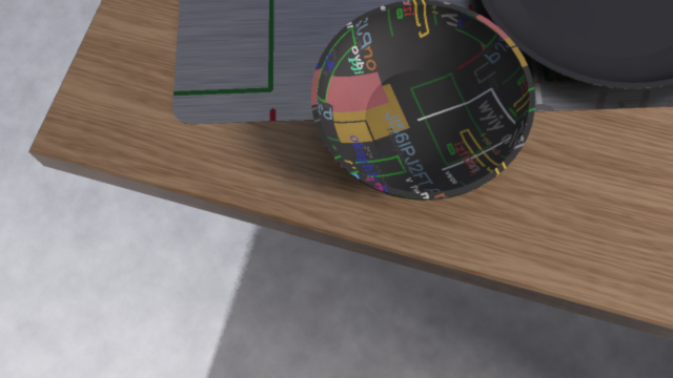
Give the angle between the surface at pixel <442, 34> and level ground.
45°
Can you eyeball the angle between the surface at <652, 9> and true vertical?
90°
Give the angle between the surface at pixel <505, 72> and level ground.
52°
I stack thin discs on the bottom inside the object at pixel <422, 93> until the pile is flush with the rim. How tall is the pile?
3.3 centimetres
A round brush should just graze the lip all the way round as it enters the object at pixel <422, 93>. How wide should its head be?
13.5 centimetres
